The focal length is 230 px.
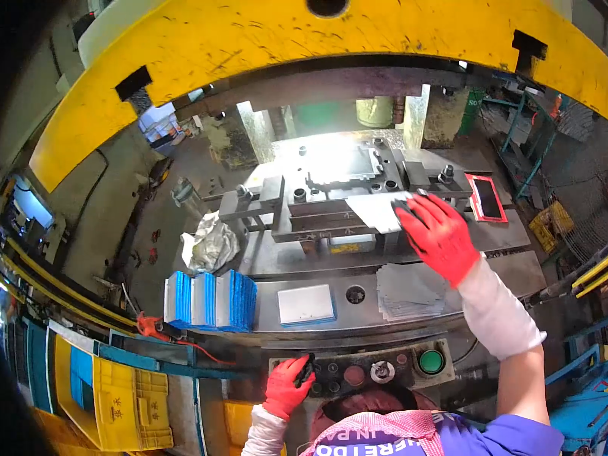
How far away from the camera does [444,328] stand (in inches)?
23.16

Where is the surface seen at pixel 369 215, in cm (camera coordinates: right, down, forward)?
(9.1, -1.8, 31.6)

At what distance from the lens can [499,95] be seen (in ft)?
7.141

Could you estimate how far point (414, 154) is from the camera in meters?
0.743

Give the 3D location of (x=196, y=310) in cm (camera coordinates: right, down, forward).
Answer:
(-28.3, 20.5, 52.9)

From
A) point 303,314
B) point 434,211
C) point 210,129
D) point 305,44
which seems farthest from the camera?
point 210,129

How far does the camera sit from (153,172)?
262.7 centimetres

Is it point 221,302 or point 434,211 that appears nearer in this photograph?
point 434,211

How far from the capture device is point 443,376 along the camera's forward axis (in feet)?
1.576

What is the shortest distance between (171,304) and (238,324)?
0.236 m

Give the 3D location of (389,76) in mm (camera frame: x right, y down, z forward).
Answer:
(92, -180, 218)

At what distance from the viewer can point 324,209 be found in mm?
455

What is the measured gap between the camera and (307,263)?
0.595m

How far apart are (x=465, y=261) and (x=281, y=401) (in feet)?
1.259

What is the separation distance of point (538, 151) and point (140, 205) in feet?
15.839

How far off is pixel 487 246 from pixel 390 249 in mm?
303

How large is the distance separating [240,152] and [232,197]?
314 mm

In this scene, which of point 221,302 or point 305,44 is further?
point 221,302

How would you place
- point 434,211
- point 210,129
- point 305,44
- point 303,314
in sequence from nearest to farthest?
point 305,44
point 434,211
point 303,314
point 210,129

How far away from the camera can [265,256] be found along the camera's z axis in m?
0.636

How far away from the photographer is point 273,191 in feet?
1.769

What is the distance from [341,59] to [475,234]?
1.962 feet
